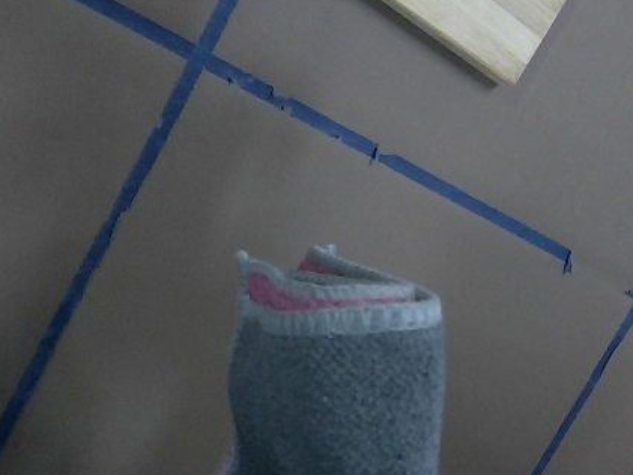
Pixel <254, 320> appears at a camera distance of 0.190 m.
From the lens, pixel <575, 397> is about 0.561 m away.
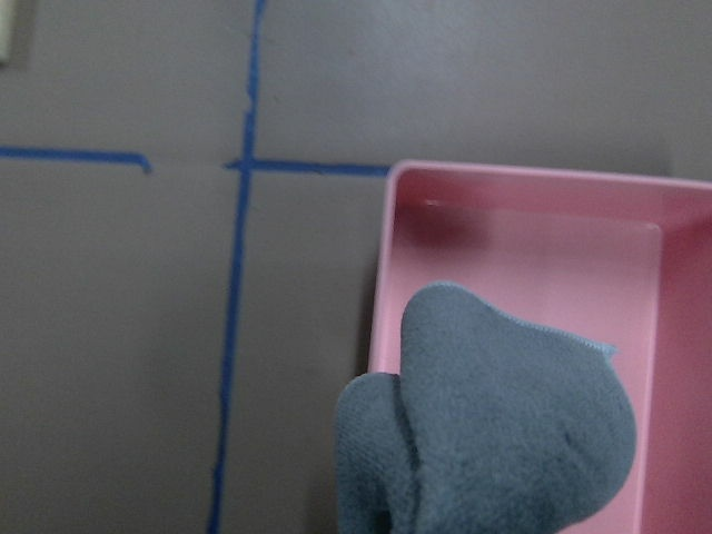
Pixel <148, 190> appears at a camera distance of 0.431 m.
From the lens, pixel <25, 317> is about 0.429 m away.
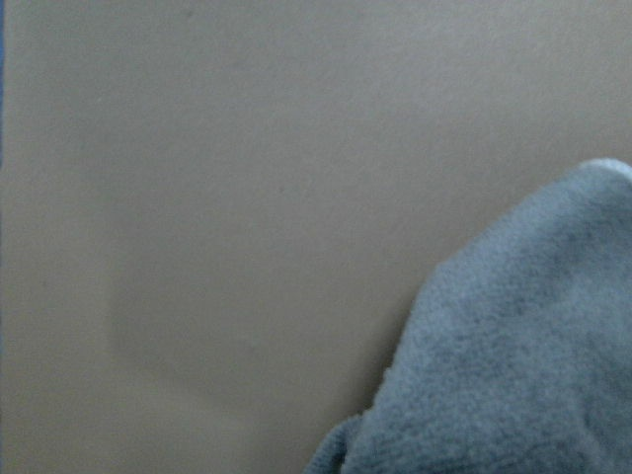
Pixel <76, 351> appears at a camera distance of 0.181 m.
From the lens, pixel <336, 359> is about 0.171 m away.
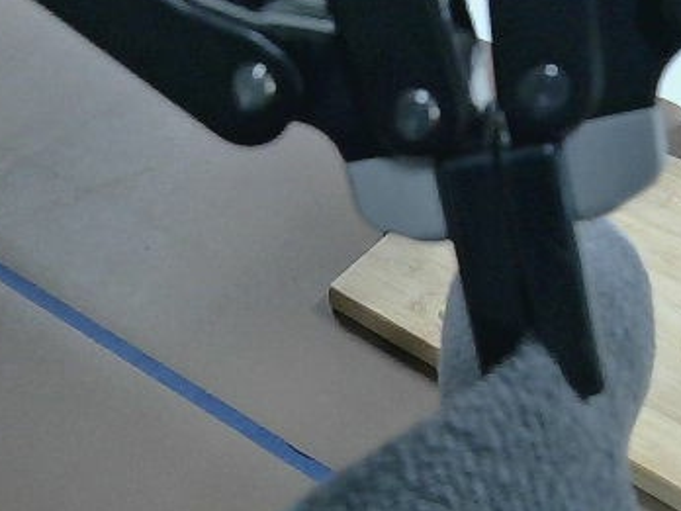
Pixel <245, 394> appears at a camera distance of 0.483 m.
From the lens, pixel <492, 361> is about 0.145 m away.
